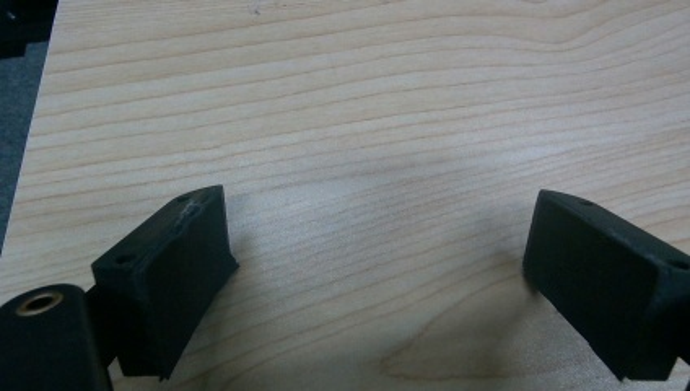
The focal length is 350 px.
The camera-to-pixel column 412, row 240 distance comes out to 10.5 cm.
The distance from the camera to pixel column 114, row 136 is 12.0 cm.
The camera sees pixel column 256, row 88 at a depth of 12.9 cm.
